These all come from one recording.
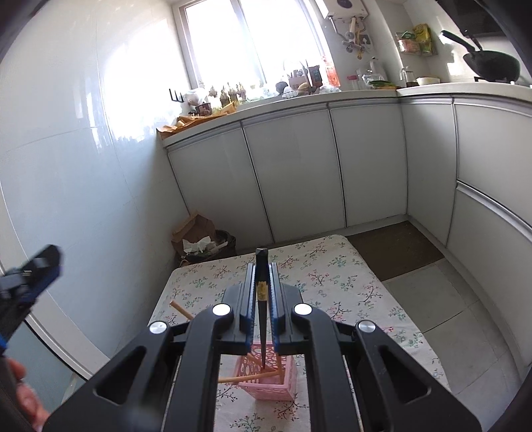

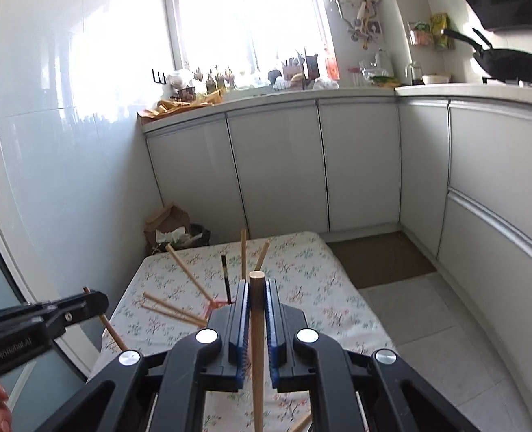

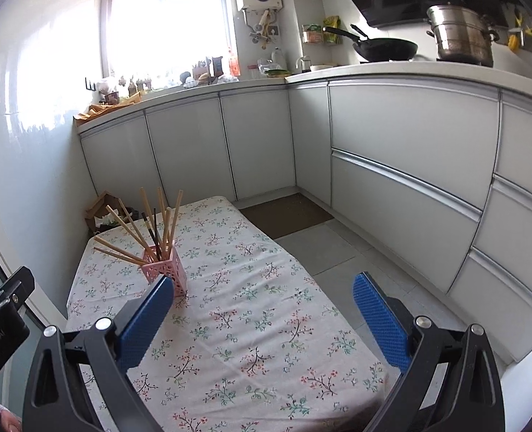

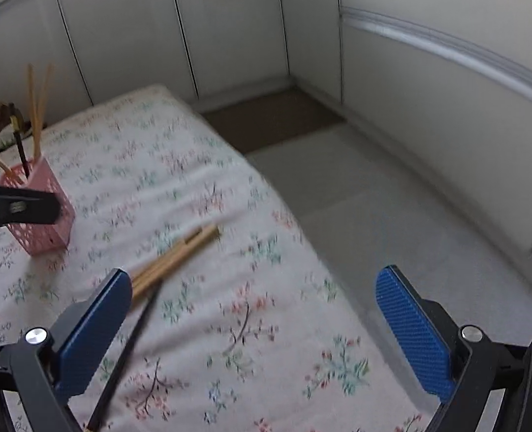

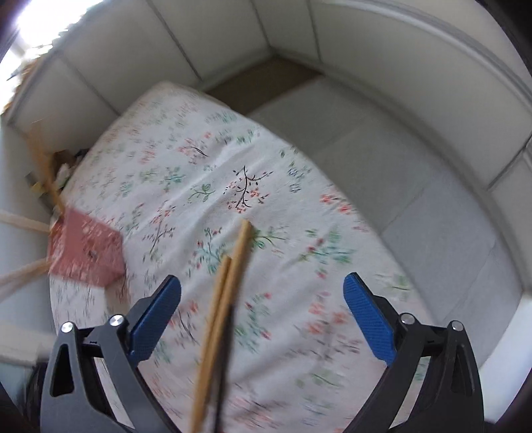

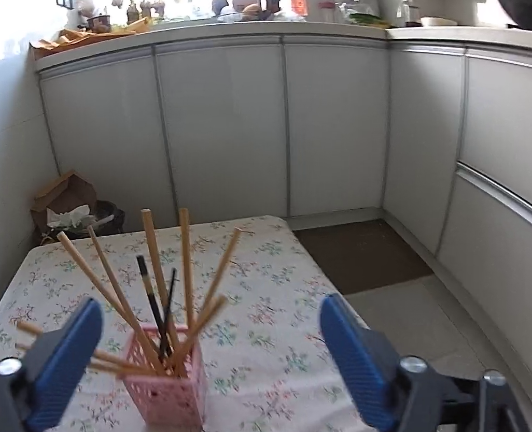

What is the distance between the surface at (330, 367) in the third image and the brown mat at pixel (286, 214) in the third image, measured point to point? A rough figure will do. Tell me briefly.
Best guess: 1.07 m.
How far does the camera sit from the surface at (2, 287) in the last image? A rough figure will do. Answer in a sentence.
It's about 0.54 m away.
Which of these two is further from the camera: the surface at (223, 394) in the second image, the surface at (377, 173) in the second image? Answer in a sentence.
That's the surface at (377, 173) in the second image.
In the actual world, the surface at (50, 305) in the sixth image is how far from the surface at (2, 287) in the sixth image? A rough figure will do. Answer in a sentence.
My estimate is 0.27 m.
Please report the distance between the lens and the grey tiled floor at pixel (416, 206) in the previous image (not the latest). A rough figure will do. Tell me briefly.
Roughly 0.42 m.
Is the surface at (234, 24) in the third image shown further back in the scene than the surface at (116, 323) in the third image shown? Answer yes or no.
yes
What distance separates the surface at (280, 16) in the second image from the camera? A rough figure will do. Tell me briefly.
Approximately 1.34 m.
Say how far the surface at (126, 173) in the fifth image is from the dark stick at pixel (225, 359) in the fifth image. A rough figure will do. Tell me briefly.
Somewhere around 0.33 m.
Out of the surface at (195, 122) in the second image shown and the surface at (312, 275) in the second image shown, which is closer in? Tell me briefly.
Closer: the surface at (312, 275) in the second image shown
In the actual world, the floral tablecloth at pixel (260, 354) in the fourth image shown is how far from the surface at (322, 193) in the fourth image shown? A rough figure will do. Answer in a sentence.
I get 0.62 m.
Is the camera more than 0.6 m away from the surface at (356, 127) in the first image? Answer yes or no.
yes
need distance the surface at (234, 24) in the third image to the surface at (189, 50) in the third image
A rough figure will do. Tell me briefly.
Looks like 0.42 m.
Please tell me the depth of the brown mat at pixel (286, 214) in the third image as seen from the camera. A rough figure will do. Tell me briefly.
Estimated at 1.31 m.
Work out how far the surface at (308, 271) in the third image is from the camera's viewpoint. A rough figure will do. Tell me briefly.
About 0.89 m from the camera.
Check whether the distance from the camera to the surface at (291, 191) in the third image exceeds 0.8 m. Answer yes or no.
yes
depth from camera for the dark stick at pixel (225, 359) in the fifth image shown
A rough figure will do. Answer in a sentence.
The camera is 0.15 m from the dark stick at pixel (225, 359) in the fifth image shown.
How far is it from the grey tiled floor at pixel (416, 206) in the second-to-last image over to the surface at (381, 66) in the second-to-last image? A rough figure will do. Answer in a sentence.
My estimate is 0.42 m.
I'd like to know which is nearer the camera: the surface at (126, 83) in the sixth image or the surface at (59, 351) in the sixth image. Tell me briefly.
The surface at (59, 351) in the sixth image, it seems.
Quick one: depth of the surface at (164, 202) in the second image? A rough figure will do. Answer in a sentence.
It's roughly 1.17 m from the lens.
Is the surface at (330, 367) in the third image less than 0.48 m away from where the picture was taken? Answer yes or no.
yes
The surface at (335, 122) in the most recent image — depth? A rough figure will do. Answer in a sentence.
It's about 1.06 m away.
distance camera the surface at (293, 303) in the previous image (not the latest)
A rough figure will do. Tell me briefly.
0.15 m from the camera.
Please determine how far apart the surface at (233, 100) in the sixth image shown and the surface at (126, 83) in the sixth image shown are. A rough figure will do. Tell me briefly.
Roughly 0.34 m in a straight line.
